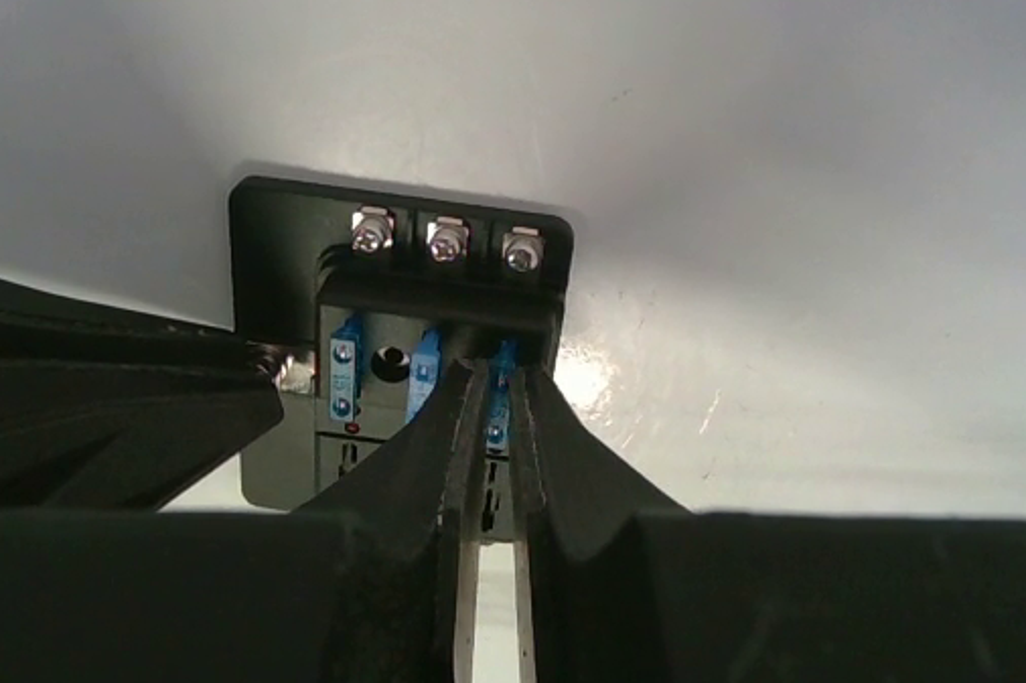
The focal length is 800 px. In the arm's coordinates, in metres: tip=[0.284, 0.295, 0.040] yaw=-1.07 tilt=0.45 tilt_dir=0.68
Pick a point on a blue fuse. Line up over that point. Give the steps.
Blue fuse: pixel (347, 339)
Going straight down, the gripper lands at: (498, 312)
Offset right in the picture ≈ -0.026 m
Offset up in the picture ≈ 0.004 m
Picture right, in the arm's axes = (cos(yaw), sin(yaw)) = (cos(-1.07), sin(-1.07)) = (0.480, -0.877)
Picture up, in the arm's axes = (-sin(yaw), cos(yaw)) = (0.877, 0.480)
Move = offset right × picture right + offset up × picture up = -0.026 × (0.480, -0.877) + 0.004 × (0.877, 0.480) = (-0.009, 0.025) m
Target = tip + move = (0.284, 0.295) + (-0.009, 0.025) = (0.275, 0.320) m
Length of the move = √((-0.009)² + 0.025²) = 0.027 m
Lined up before moving (within 0.02 m)? 0.027 ≥ 0.02, so no
